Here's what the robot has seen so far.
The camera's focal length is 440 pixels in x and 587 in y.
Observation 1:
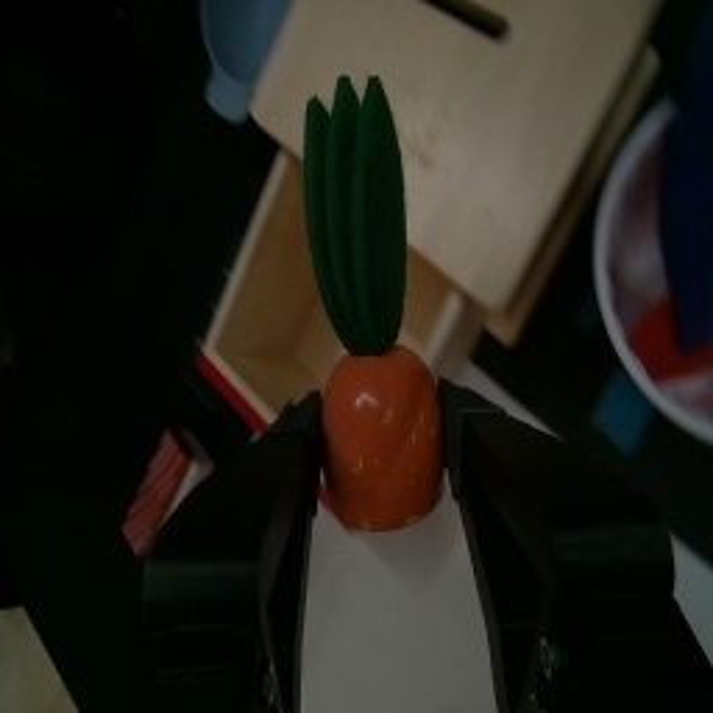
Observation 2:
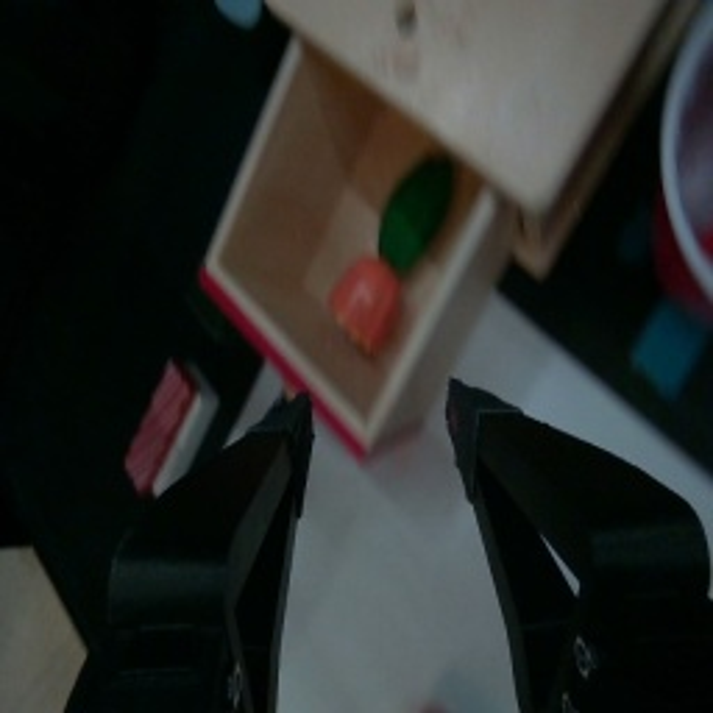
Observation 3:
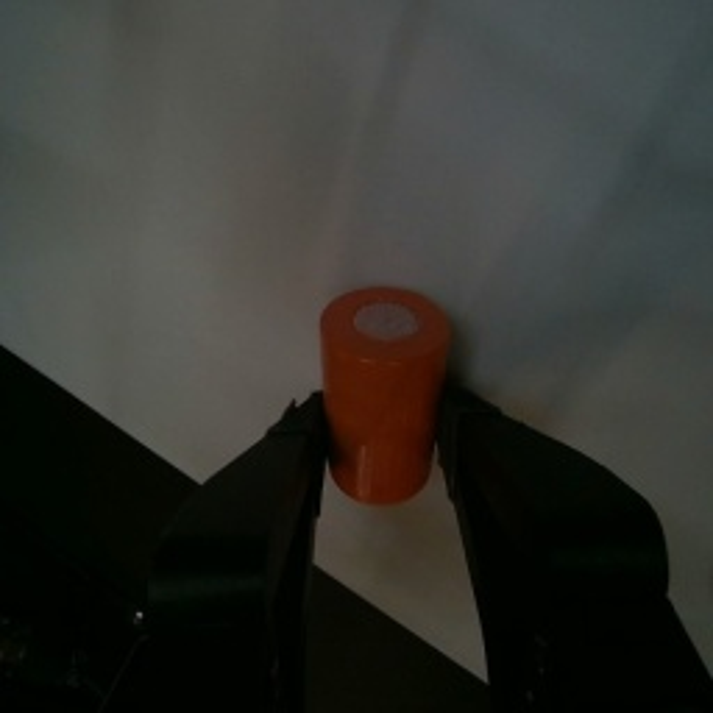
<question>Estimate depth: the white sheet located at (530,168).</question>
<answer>Approximately 4.6in.</answer>
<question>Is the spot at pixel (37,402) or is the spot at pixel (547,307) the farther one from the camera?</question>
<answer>The spot at pixel (37,402).</answer>
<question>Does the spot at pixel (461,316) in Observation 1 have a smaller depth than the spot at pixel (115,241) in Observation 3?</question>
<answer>No.</answer>
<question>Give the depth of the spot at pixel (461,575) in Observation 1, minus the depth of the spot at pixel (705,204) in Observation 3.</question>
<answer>6.3in.</answer>
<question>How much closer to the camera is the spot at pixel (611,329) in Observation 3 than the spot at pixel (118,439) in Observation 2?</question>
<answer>9.4in.</answer>
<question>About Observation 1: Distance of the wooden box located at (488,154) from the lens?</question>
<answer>Approximately 6.8in.</answer>
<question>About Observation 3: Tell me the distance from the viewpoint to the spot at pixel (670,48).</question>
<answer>Approximately 4.0in.</answer>
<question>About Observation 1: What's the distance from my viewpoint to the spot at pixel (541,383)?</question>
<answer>Approximately 10.2in.</answer>
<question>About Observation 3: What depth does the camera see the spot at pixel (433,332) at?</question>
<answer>Approximately 4.7in.</answer>
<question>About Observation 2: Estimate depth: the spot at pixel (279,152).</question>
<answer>Approximately 8.2in.</answer>
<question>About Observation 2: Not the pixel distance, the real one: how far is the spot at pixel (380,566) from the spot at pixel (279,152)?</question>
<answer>Approximately 7.5in.</answer>
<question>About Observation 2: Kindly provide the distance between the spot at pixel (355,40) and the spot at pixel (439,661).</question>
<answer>Approximately 9.7in.</answer>
